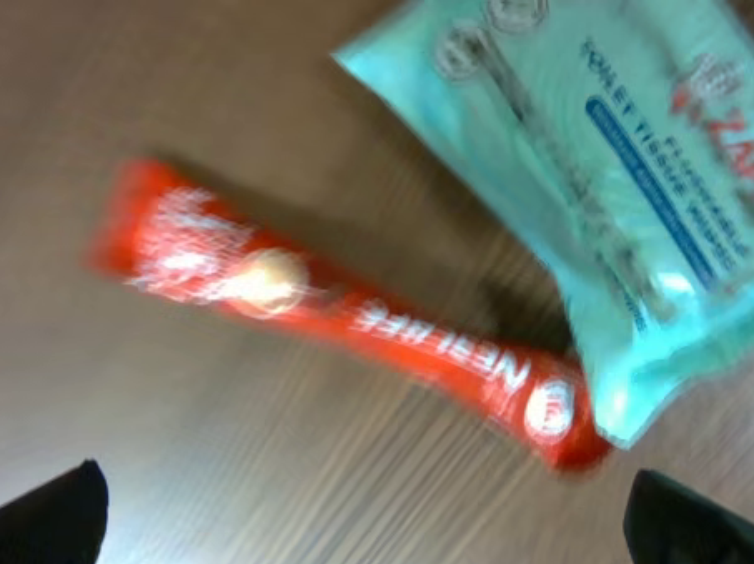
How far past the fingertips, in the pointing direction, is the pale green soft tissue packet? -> 6.0 cm
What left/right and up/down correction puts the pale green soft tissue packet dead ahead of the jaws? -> 4.6 cm to the right, 6.2 cm up
